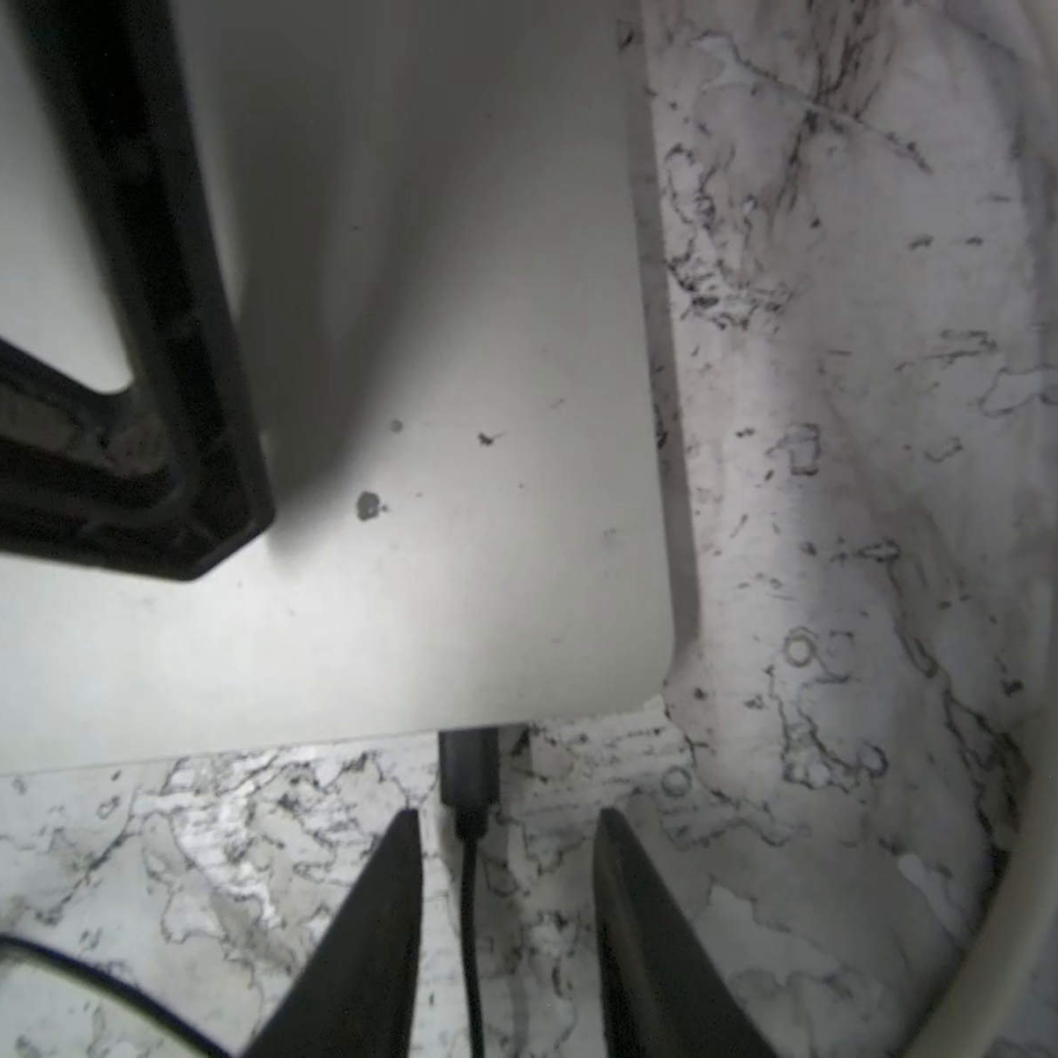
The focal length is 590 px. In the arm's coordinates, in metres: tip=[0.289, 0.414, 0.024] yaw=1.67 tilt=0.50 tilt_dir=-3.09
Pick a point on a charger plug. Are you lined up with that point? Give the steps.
Charger plug: pixel (469, 769)
Where the gripper would land: (513, 814)
Error right in the image: about -0.008 m
Error up in the image: about 0.011 m
Image right, in the arm's axes = (cos(yaw), sin(yaw)) = (cos(1.67), sin(1.67)) = (-0.099, 0.995)
Image up, in the arm's axes = (-sin(yaw), cos(yaw)) = (-0.995, -0.099)
Move = error right * image right + error up * image up = -0.008 * (-0.099, 0.995) + 0.011 * (-0.995, -0.099) = (-0.010, -0.009) m
New position = tip + move = (0.289, 0.414) + (-0.010, -0.009) = (0.279, 0.405) m
Length of the move = sqrt((-0.010)^2 + (-0.009)^2) = 0.013 m
Lined up (within 0.02 m)? 0.013 < 0.02, so yes
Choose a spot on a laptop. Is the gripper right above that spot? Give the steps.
Laptop: pixel (419, 568)
Where the gripper would land: (513, 814)
Error right in the image: about -0.016 m
Error up in the image: about 0.042 m
Image right, in the arm's axes = (cos(yaw), sin(yaw)) = (cos(1.67), sin(1.67)) = (-0.099, 0.995)
Image up, in the arm's axes = (-sin(yaw), cos(yaw)) = (-0.995, -0.099)
Move = error right * image right + error up * image up = -0.016 * (-0.099, 0.995) + 0.042 * (-0.995, -0.099) = (-0.040, -0.020) m
New position = tip + move = (0.289, 0.414) + (-0.040, -0.020) = (0.249, 0.394) m
Length of the move = sqrt((-0.040)^2 + (-0.020)^2) = 0.045 m
Lined up (within 0.02 m)? 0.045 >= 0.02, so no
